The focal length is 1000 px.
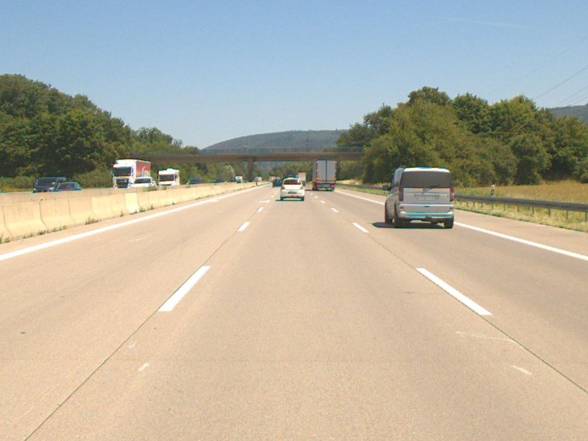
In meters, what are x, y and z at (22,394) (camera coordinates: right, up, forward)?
(-1.93, -1.18, 7.19)

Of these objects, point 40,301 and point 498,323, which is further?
point 40,301

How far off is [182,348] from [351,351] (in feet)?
5.04

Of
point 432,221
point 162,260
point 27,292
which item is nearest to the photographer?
point 27,292

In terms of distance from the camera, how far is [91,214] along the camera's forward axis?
3382 centimetres

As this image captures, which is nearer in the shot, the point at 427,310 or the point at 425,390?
the point at 425,390

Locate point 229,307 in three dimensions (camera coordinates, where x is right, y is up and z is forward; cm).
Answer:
(-77, -99, 1199)

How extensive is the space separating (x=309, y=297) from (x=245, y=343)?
12.1ft

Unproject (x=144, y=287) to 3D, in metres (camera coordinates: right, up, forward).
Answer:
(-2.10, -0.90, 14.17)

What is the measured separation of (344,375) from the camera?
7.92 m

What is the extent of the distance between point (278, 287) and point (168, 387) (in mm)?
7012

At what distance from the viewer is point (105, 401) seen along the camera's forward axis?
700cm

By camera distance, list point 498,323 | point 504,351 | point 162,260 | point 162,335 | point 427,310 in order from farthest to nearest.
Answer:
1. point 162,260
2. point 427,310
3. point 498,323
4. point 162,335
5. point 504,351

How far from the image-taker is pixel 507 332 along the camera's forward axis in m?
10.2

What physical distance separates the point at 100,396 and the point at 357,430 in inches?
78.5

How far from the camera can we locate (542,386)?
24.6 feet

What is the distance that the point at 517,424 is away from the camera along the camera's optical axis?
6.34m

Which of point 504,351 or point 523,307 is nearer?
point 504,351

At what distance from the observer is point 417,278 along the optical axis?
15.8 m

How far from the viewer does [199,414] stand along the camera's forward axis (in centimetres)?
656

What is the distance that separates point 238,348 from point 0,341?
2.30m

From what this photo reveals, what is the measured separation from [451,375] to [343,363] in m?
1.00

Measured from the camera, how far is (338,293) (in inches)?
532
